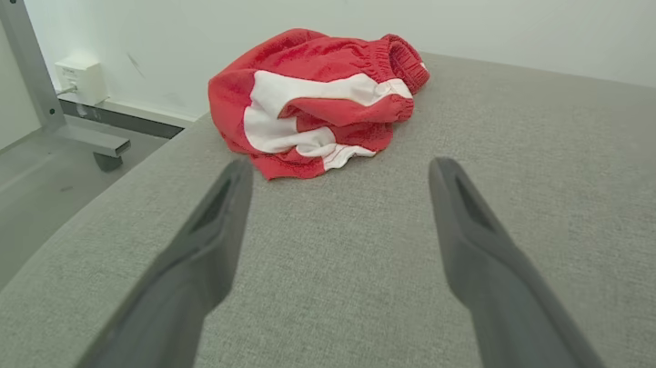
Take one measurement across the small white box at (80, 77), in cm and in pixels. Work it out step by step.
Actual size: about 10.8 cm
Opposite edges: (75, 57), (88, 105)
Size in the image = sqrt((88 - 75)^2 + (105 - 57)^2) = 50 px
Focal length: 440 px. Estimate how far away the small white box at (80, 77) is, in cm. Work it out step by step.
Distance from the camera = focal length * actual size / size in the image = 440 * 10.8 / 50 = 95.0 cm
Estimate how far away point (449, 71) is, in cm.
46.9
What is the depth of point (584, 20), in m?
0.600
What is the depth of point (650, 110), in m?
0.385
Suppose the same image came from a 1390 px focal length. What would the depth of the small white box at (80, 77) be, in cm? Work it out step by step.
Distance from the camera = focal length * actual size / size in the image = 1390 * 10.8 / 50 = 300.2 cm
